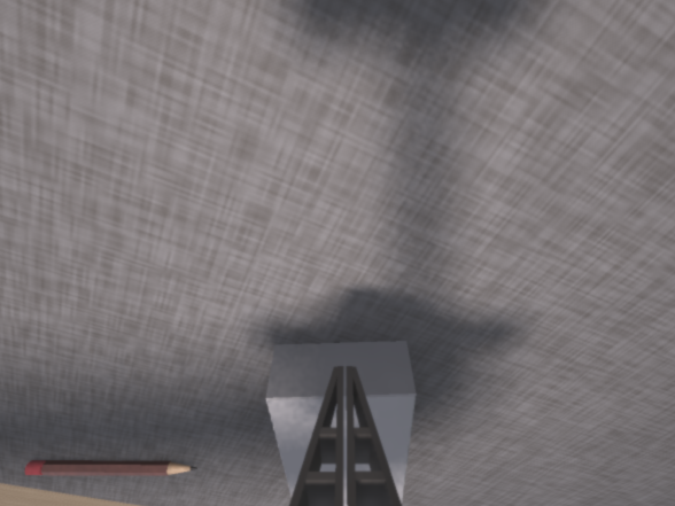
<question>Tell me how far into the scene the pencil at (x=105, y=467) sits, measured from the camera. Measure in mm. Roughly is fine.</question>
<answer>283</answer>
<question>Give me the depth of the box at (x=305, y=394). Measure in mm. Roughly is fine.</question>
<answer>187</answer>
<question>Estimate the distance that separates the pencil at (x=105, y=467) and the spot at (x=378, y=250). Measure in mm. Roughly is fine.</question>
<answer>264</answer>
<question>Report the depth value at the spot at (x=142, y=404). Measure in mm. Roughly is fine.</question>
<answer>247</answer>
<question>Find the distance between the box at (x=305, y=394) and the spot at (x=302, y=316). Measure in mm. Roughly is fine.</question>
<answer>38</answer>
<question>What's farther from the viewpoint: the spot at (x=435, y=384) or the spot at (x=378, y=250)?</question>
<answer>spot at (x=435, y=384)</answer>
